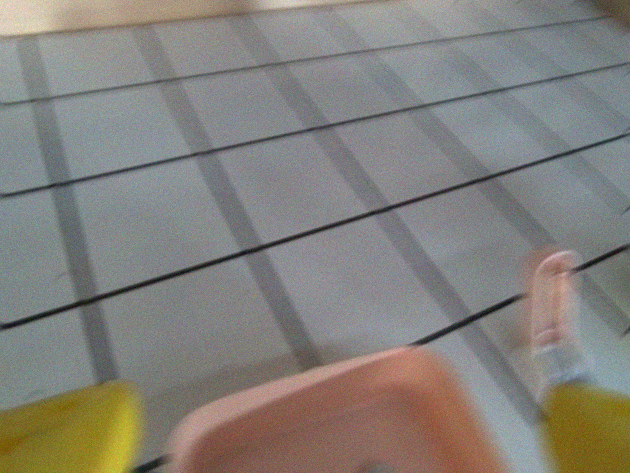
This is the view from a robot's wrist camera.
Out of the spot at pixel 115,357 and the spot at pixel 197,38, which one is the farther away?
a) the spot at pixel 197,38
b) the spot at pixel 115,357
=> a
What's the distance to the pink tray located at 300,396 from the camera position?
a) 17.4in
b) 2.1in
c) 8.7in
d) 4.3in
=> c
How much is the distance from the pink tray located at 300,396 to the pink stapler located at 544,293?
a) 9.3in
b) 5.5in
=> b
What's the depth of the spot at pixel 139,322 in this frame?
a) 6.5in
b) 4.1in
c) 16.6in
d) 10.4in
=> d
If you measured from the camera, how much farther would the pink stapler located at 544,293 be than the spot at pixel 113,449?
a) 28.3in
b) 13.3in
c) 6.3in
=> c
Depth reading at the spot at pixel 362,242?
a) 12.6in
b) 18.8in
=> a
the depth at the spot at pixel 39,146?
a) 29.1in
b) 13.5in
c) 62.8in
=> b
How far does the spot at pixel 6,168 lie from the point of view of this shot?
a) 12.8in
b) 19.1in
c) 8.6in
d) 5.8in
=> a
